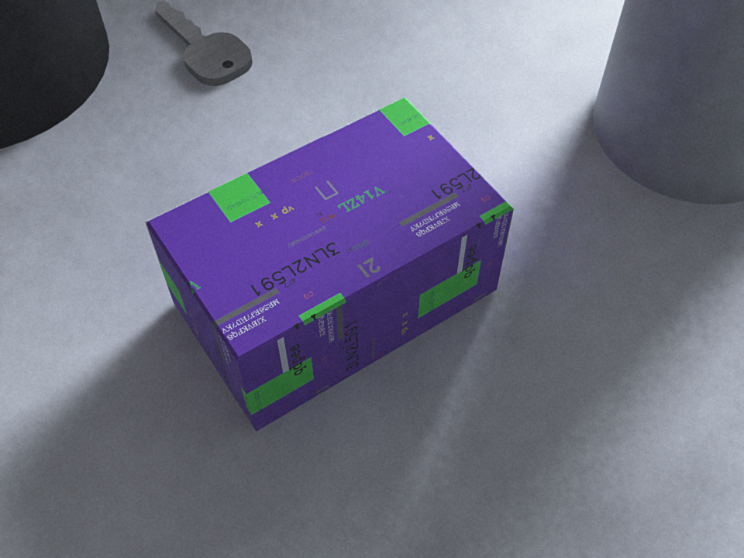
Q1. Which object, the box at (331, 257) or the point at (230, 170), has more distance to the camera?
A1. It would be the point at (230, 170).

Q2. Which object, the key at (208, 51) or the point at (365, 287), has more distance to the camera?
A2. It would be the key at (208, 51).

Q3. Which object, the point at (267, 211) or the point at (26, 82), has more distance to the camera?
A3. It would be the point at (26, 82).

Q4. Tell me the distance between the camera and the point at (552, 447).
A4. 22.7 centimeters from the camera.

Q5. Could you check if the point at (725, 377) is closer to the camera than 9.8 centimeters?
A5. no

